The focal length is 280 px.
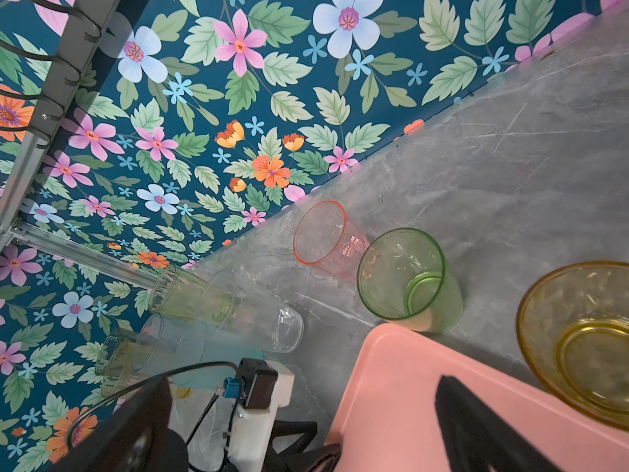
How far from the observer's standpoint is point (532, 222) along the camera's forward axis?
11.44 inches

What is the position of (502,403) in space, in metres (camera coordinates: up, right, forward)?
(-0.132, 0.158, 0.248)

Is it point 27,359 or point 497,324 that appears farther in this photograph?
point 27,359

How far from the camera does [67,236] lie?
2.332ft

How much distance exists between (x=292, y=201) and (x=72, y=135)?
420 millimetres

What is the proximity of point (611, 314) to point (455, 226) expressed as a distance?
14.8 centimetres

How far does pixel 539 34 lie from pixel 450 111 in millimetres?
125

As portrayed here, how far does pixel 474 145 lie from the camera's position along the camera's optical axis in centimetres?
36.8

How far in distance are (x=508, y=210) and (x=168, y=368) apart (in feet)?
1.591

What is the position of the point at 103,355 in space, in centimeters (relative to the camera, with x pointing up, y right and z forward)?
(-24.2, -45.7, 58.5)

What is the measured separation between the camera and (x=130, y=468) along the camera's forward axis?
0.066 metres

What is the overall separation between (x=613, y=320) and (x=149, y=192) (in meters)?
0.705

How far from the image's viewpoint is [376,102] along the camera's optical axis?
1.447 feet

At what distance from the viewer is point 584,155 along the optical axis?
0.287 m

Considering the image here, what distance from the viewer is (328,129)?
47.7 cm

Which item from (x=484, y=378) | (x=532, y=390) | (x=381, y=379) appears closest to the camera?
(x=532, y=390)

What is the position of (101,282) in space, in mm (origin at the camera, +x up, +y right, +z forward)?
(-126, -625, 788)

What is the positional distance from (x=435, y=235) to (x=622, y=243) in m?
0.152

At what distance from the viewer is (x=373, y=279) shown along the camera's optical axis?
0.296 meters

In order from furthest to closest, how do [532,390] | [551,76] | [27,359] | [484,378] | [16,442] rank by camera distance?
[27,359] > [16,442] > [551,76] > [484,378] > [532,390]

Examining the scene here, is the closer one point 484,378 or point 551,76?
point 484,378

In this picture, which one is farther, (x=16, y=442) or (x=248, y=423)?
(x=16, y=442)

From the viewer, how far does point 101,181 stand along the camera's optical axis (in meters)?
0.563
